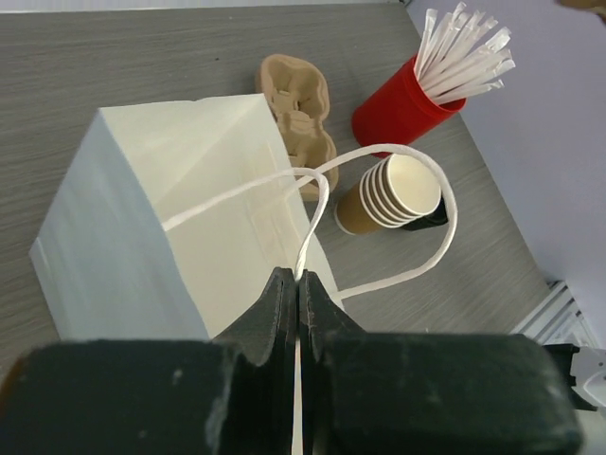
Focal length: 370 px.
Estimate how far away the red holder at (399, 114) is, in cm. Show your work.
Actual size ≈ 9.6 cm
Edges: (380, 87), (422, 133)
Apparent size = √((422 - 380)² + (133 - 87)²) = 62 px
Depth = focal length × actual size / apparent size = 370 × 9.6 / 62 = 57.3 cm
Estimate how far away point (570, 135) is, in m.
0.69
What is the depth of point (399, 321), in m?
0.57
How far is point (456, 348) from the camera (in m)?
0.03
